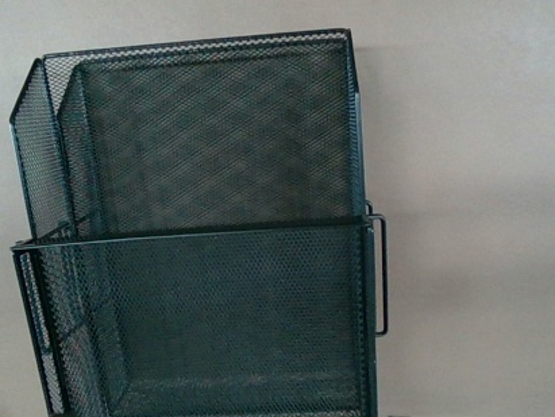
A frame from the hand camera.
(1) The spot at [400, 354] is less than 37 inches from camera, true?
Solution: Yes
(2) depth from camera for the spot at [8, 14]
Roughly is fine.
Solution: Around 19 inches
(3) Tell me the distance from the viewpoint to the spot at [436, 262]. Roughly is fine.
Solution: Around 20 inches
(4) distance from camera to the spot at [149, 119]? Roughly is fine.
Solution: Around 19 inches
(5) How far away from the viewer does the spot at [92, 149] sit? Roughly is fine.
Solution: Around 19 inches
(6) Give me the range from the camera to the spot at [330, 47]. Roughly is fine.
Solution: Around 19 inches
